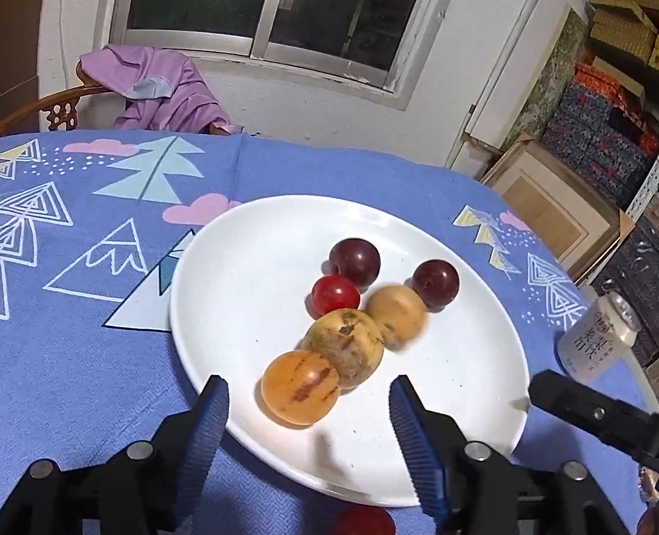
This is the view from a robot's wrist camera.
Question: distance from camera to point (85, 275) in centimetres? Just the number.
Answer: 21

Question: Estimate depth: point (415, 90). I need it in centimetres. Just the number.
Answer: 122

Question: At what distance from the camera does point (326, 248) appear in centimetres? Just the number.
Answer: 30

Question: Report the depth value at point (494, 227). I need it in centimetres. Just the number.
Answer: 47

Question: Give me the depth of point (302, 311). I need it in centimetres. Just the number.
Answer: 24

